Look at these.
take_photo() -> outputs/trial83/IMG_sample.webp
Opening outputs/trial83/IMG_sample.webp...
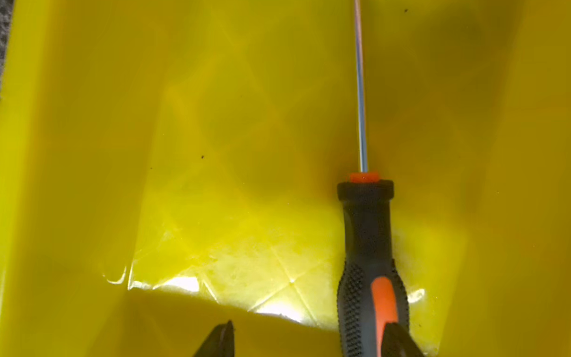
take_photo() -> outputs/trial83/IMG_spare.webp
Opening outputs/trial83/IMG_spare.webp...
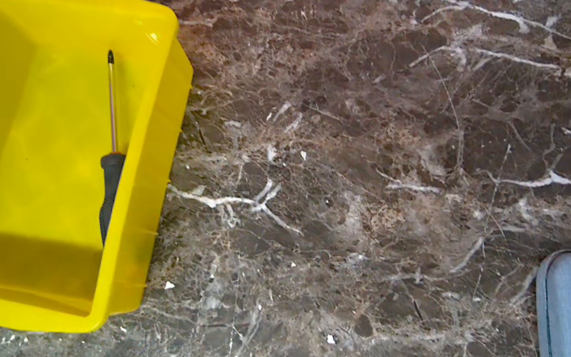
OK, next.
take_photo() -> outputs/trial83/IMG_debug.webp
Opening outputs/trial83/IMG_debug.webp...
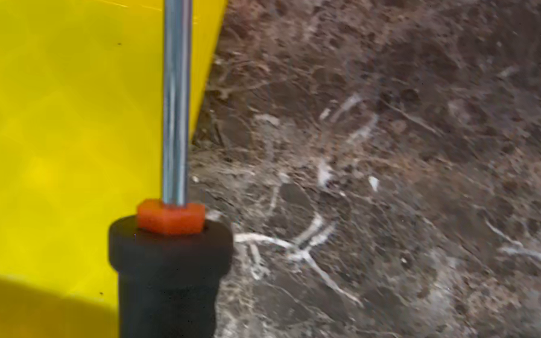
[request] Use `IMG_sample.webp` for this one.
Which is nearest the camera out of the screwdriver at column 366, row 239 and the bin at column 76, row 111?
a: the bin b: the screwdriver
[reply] a
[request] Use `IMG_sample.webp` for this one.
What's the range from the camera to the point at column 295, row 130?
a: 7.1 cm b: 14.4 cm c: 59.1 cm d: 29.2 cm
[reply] b
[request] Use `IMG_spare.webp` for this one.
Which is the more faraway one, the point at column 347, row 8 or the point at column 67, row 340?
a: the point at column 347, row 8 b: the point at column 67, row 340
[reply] a
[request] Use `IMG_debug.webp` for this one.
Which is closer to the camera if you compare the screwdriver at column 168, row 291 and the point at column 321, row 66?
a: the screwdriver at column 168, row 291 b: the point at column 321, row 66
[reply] a
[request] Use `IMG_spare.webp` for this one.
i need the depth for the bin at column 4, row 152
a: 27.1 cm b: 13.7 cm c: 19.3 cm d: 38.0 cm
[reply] d
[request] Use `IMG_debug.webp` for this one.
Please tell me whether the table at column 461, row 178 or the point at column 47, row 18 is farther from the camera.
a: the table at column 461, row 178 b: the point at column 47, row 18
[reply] a
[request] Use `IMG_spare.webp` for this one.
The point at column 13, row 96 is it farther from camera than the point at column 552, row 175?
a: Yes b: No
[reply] a
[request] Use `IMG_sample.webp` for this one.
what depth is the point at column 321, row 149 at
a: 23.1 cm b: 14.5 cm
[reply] b
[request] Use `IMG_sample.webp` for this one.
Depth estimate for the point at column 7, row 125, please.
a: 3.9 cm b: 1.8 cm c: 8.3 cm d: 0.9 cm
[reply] c
